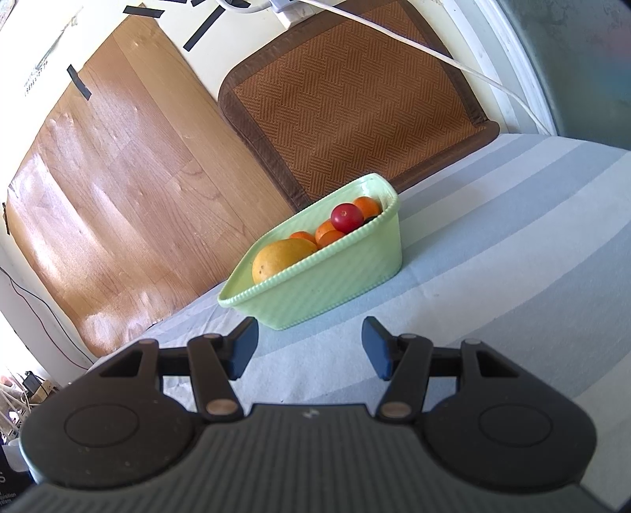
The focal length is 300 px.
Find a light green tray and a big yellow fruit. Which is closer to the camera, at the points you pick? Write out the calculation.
Light green tray: pixel (358, 262), depth ≈ 20.8 cm
Big yellow fruit: pixel (283, 253), depth ≈ 23.7 cm
Comparison: 20.8 < 23.7
Answer: light green tray
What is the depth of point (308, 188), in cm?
48.7
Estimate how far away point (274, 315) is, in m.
0.24
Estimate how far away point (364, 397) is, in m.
0.14
